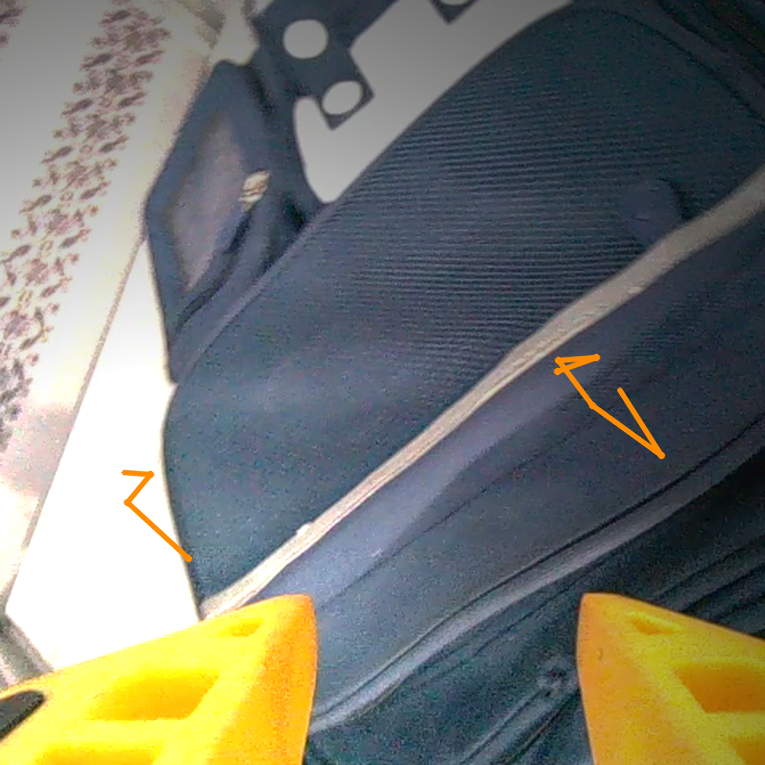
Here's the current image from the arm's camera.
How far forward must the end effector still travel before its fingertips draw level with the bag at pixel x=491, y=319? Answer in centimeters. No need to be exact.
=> approx. 10 cm
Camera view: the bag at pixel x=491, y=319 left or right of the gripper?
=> right
